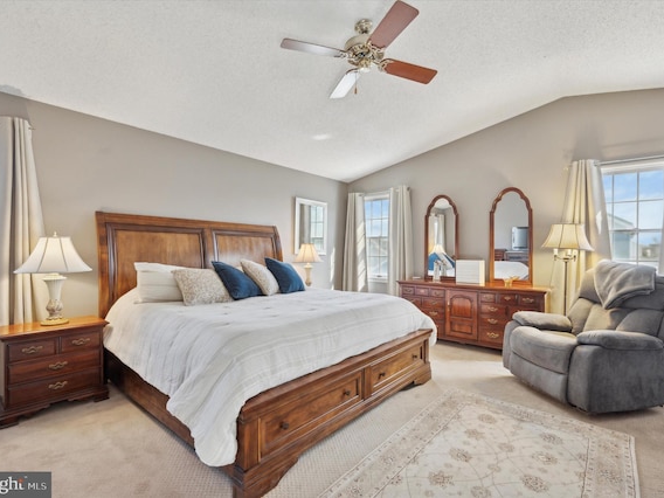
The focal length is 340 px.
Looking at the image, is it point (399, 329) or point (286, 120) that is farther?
point (286, 120)

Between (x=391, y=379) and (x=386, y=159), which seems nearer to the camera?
(x=391, y=379)

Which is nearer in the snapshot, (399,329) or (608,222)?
(399,329)

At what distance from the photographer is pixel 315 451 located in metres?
2.11

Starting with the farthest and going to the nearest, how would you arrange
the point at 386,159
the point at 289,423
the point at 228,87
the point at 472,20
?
1. the point at 386,159
2. the point at 228,87
3. the point at 472,20
4. the point at 289,423

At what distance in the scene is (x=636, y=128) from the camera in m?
3.56

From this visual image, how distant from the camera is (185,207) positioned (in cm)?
397

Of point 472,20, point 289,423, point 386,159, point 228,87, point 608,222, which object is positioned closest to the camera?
point 289,423

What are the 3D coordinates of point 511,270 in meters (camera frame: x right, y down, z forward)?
(2.36, 0.28, 4.37)

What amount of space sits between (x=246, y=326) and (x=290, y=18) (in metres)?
2.13

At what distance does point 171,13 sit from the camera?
2.26m

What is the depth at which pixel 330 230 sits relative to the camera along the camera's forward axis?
5.76 meters

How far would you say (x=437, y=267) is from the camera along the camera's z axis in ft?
15.8

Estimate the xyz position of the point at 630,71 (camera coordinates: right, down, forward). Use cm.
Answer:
(289, -171, 318)

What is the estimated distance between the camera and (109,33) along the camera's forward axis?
7.75 feet

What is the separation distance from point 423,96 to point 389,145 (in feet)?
3.86

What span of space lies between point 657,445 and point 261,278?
10.9 ft

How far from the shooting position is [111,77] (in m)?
2.79

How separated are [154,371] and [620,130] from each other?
5.03 meters

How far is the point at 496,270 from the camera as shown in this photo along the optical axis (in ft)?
14.7

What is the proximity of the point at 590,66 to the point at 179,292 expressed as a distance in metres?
4.42

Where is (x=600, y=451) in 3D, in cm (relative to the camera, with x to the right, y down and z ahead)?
(166, 125, 204)

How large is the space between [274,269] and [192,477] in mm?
2202
